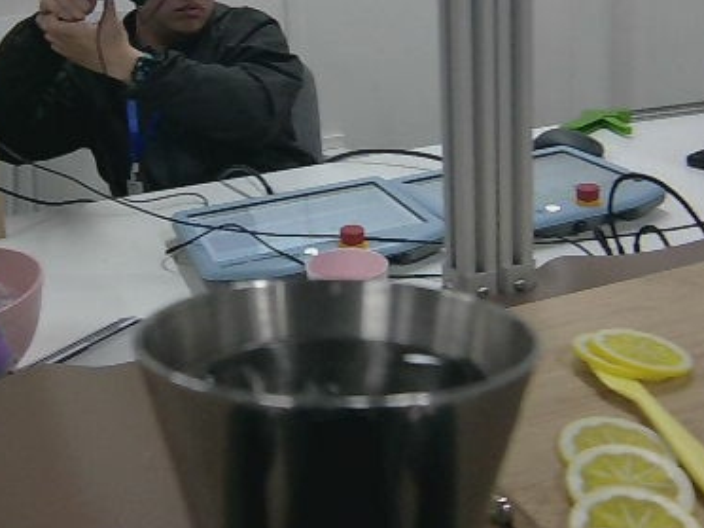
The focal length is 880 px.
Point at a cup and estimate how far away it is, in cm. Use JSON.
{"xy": [313, 470], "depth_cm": 21.2}
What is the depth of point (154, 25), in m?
1.57
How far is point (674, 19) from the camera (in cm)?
243.8
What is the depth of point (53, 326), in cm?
92.5
